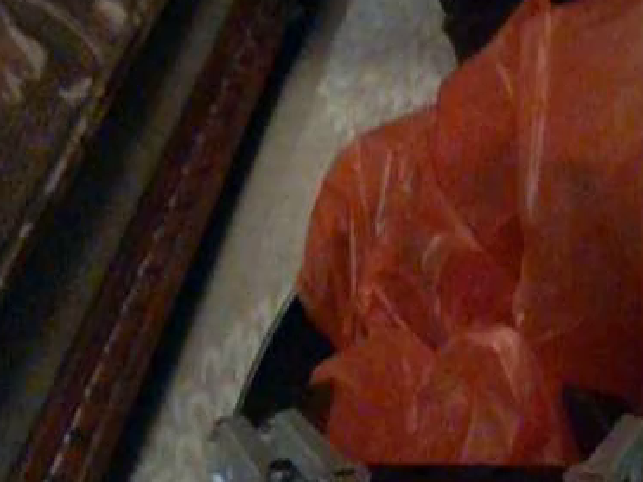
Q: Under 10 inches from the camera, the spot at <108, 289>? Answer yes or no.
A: no
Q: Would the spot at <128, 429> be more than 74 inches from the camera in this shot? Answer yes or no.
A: no
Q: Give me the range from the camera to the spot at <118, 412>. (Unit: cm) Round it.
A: around 72 centimeters
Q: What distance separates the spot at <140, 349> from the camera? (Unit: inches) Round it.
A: around 29 inches
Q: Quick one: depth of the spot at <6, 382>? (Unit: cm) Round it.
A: around 65 centimeters
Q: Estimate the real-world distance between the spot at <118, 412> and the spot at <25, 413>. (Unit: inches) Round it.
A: around 4 inches
